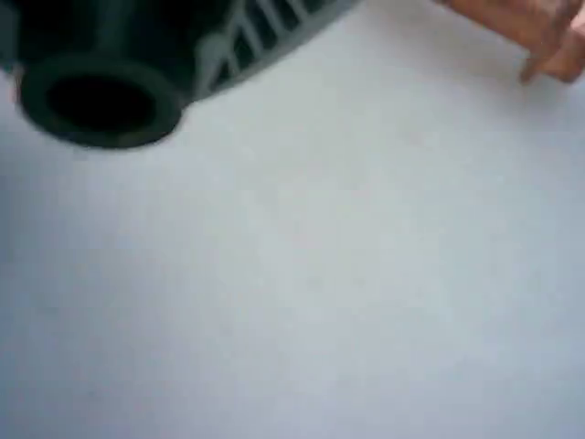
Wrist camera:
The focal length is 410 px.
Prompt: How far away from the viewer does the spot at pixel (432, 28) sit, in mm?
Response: 132

